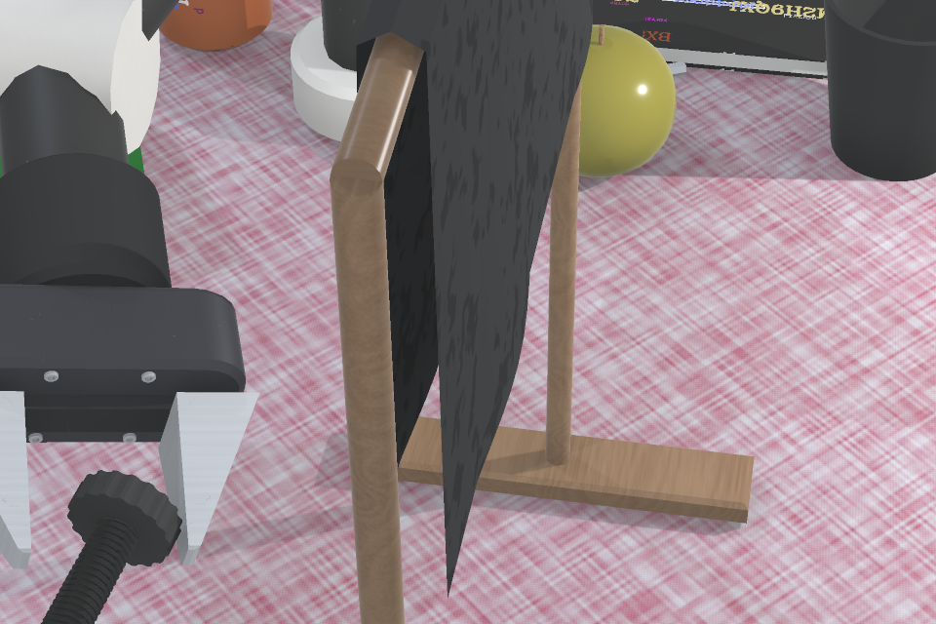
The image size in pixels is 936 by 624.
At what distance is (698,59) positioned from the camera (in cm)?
112.9

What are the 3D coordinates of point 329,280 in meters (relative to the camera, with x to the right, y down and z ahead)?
(-0.063, -0.014, 1.018)

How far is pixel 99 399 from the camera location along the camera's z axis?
30.90 inches

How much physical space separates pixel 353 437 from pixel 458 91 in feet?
0.26

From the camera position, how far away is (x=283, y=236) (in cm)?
104.0

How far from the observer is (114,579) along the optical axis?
0.75m

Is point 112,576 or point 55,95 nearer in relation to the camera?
point 112,576

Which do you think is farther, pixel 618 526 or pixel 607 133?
pixel 607 133

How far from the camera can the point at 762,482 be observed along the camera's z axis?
926 mm

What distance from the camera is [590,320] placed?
997mm

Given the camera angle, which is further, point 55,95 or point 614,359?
point 614,359

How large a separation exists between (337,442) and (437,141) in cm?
49.5

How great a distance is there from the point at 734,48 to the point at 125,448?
1.256ft

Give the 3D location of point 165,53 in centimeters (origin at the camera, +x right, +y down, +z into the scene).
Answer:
(-15.5, -13.3, 114.4)

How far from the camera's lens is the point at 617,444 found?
0.93 metres

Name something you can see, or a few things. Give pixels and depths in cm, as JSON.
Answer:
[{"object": "bolt", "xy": [112, 540], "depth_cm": 75.3}]

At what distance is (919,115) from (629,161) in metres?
0.14

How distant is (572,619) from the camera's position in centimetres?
87.5
